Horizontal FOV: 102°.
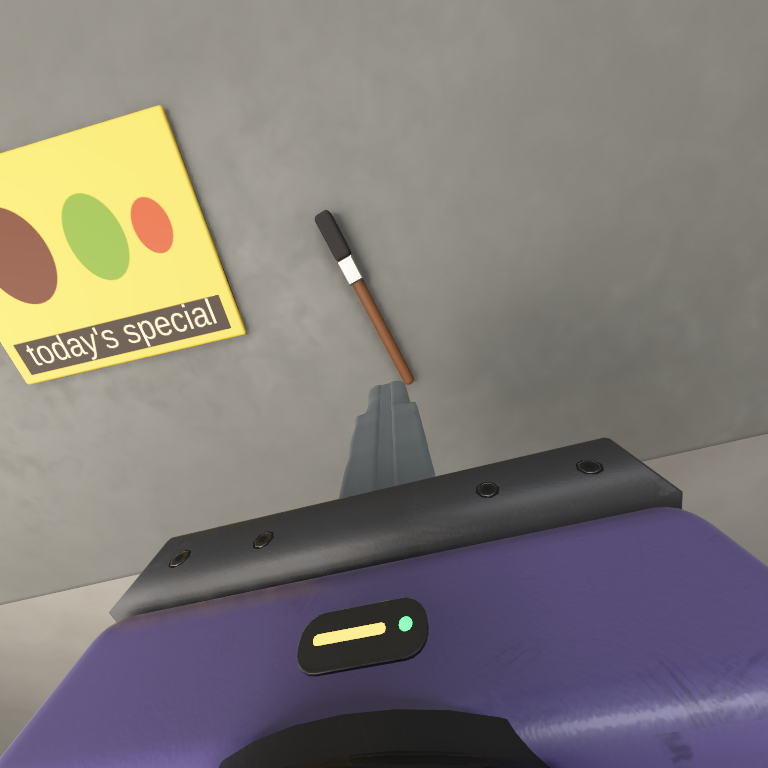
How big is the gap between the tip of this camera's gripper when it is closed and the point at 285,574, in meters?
0.131

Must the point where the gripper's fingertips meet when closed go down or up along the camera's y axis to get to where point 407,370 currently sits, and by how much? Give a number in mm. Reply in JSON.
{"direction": "up", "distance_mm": 25}

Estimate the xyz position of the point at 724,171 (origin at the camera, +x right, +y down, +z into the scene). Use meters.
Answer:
(0.305, -0.190, 0.279)

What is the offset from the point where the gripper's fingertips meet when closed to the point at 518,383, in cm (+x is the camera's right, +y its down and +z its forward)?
(14.5, -1.1, 16.1)

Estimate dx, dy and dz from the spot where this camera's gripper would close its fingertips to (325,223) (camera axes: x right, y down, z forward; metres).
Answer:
(-0.056, -0.154, 0.092)

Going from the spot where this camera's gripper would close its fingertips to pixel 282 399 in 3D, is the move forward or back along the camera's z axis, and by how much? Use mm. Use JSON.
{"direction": "forward", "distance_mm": 170}

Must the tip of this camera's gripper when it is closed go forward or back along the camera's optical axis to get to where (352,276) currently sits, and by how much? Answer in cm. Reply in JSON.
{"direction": "forward", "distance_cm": 11.0}

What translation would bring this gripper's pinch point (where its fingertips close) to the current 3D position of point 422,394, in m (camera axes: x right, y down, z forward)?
(0.039, 0.001, 0.166)

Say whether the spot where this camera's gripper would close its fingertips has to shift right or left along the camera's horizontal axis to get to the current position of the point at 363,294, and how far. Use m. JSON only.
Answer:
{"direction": "left", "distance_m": 0.024}

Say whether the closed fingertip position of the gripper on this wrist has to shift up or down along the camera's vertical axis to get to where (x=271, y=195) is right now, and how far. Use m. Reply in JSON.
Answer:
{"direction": "up", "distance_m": 0.185}

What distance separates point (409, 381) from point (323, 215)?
17.8 cm

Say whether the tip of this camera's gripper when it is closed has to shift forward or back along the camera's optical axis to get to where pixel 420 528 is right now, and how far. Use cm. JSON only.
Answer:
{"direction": "back", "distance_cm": 12.5}

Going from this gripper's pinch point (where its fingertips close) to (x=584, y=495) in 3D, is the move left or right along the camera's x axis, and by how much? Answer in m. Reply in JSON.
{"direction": "right", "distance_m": 0.032}

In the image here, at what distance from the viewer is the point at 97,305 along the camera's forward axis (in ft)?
1.037

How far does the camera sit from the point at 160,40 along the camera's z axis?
25.2 cm

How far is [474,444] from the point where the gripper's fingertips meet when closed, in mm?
222

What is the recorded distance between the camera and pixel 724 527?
1332 millimetres

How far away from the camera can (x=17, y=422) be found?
0.367 m
